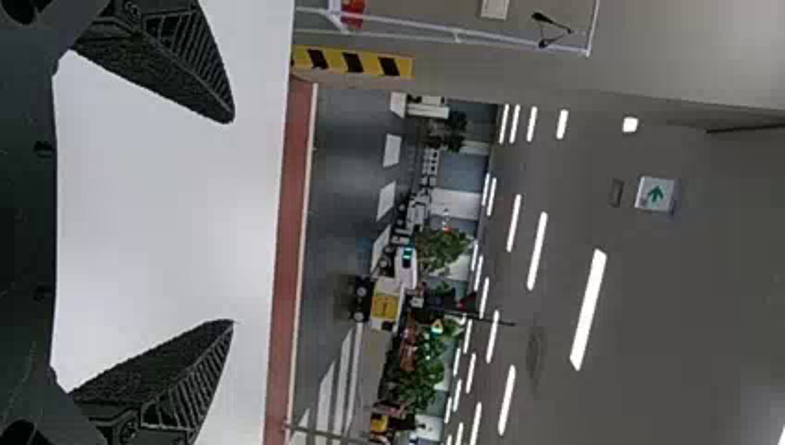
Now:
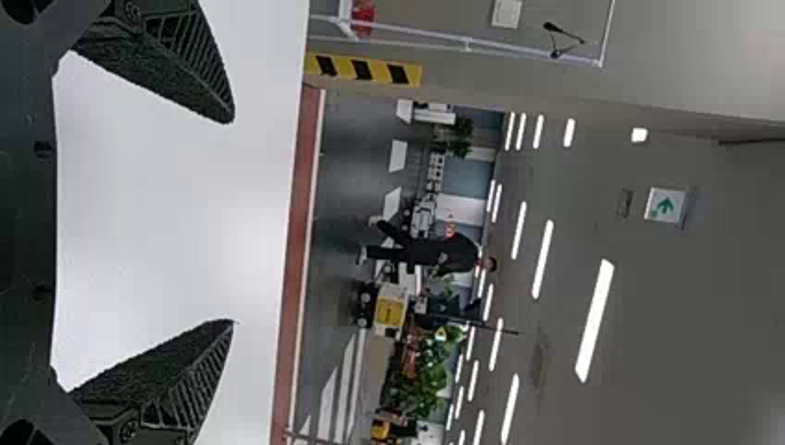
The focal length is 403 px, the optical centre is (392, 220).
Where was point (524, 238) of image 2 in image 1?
[519, 231]
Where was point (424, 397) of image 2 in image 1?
[422, 390]
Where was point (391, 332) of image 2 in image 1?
[388, 326]
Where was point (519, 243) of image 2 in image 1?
[514, 236]
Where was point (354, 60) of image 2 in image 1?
[345, 52]
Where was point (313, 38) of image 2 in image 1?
[304, 31]
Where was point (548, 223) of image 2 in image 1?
[542, 215]
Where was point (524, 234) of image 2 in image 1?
[519, 227]
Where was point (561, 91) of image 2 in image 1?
[551, 81]
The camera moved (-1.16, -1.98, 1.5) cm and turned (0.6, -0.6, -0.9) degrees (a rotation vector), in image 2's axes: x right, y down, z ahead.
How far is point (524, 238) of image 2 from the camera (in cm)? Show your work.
Same point in image 1: (519, 231)
Lens distortion: small
Corrected for the turn = (519, 231) rotated by (-0.6, 0.6, 0.9) degrees = (523, 237)
Parallax in x = 523 - 524 = -1 px, too small to triangulate
Estimated depth ≈ 808.5 cm
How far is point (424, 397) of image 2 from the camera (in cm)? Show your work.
Same point in image 1: (422, 390)
Lens distortion: small
Corrected for the turn = (422, 390) rotated by (-0.6, 0.6, 0.9) degrees = (424, 396)
Parallax in y = 396 - 397 = -1 px, too small to triangulate
Estimated depth ≈ 1030.0 cm
